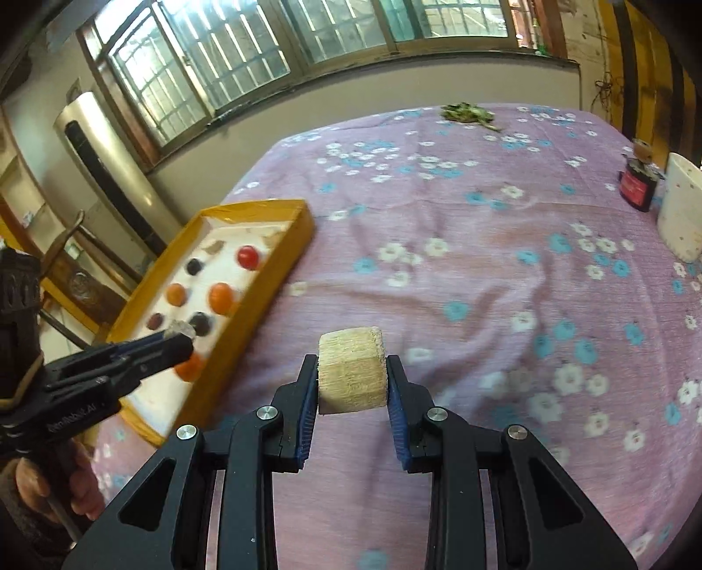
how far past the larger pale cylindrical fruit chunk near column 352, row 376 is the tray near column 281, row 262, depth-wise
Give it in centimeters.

17.8 cm

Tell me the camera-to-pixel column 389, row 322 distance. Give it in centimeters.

21.6 cm

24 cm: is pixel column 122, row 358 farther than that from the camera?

nope

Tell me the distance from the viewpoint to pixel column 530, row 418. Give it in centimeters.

13.3 cm

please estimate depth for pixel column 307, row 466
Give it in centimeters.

16.1 cm

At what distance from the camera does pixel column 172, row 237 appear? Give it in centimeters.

160.6 cm

